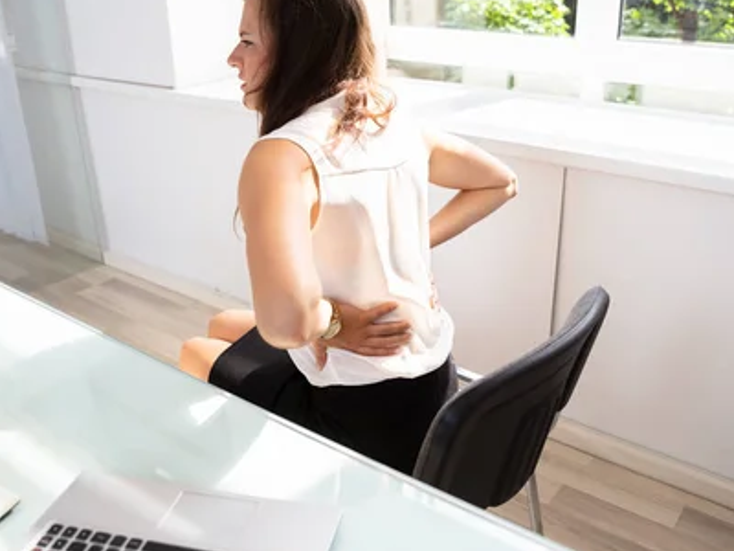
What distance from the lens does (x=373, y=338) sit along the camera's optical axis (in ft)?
3.83

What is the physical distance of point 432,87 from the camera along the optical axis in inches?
98.2

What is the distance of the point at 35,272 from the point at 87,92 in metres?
0.75

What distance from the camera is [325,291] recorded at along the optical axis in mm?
1186

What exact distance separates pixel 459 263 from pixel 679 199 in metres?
0.60

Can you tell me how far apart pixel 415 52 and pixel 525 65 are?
1.43 ft

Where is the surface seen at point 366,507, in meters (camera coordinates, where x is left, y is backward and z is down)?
(0.00, -0.81, 0.24)

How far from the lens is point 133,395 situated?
1042 millimetres

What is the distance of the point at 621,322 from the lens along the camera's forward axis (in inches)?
71.0

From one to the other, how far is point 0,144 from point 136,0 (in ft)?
2.83

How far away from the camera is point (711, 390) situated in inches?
67.4

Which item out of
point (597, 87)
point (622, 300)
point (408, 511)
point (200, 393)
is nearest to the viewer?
point (408, 511)

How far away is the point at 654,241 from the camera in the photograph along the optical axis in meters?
1.69

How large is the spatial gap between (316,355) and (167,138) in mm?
1655

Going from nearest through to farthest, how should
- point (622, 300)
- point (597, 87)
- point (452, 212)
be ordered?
point (452, 212), point (622, 300), point (597, 87)

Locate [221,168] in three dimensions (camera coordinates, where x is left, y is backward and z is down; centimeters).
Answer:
(47, -253, -35)

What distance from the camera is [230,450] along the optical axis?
92cm

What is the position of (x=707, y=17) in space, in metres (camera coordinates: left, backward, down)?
(-0.91, -2.06, -0.69)

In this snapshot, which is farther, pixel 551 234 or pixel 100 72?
pixel 100 72

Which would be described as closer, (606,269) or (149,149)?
(606,269)

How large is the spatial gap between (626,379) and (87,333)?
1.24m

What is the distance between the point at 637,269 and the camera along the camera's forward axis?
174cm
